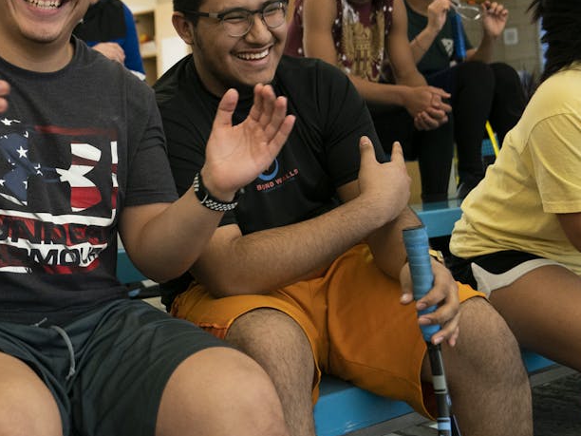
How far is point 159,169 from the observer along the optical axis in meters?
1.63

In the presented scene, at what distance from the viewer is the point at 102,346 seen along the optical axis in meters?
1.44

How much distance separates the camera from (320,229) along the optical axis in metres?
1.74

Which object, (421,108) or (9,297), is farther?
(421,108)

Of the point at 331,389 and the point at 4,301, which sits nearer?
the point at 4,301

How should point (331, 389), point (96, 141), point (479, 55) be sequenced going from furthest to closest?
point (479, 55)
point (331, 389)
point (96, 141)

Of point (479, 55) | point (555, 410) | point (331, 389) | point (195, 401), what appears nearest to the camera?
point (195, 401)

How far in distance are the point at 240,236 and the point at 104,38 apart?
7.19ft

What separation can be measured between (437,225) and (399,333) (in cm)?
107

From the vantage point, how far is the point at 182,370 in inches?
52.5

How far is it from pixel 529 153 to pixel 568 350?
41cm

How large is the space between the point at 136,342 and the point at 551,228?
1.03 metres

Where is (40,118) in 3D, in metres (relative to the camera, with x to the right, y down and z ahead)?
(-0.39, -0.15, 1.50)

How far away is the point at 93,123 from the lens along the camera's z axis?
1548mm

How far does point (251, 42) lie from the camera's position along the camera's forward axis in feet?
6.09

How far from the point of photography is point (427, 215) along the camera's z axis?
2.75 m

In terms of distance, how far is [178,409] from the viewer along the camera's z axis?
1.29 m

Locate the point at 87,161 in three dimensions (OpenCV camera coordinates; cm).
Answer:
(-31, -9, 152)

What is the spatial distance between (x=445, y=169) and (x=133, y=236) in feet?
6.93

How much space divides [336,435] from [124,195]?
58cm

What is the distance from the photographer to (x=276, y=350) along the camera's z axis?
1622 millimetres

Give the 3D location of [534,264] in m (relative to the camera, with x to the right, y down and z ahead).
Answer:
(0.49, 0.09, 2.10)

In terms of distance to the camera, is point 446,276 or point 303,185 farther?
point 303,185
